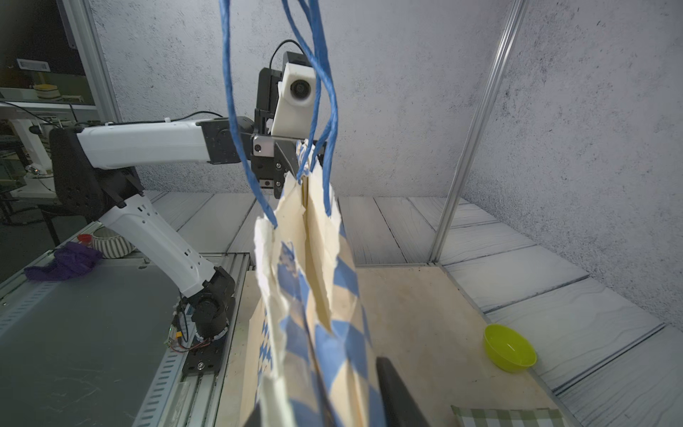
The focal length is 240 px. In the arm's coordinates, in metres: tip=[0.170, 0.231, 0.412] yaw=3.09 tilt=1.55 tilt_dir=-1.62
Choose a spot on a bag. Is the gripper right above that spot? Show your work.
Bag: at (314, 296)
Spot straight below the gripper: (339, 364)
Gap right in the image ≈ -0.013 m
Gap up in the image ≈ 0.013 m
Image right, in the arm's axes = (cos(yaw), sin(yaw)) = (cos(3.09), sin(3.09)) = (-0.999, 0.052)
Image up, in the arm's axes = (-sin(yaw), cos(yaw)) = (-0.052, -0.999)
Move = gap right × image right + gap up × image up = -0.013 × (-0.999, 0.052) + 0.013 × (-0.052, -0.999) = (0.012, -0.014) m
Goal = tip + move = (0.170, 0.231) + (0.012, -0.014) = (0.182, 0.217) m
Distance to move = √(0.012² + (-0.014)²) = 0.018 m
Lined up (within 0.02 m)? 0.018 < 0.02, so yes
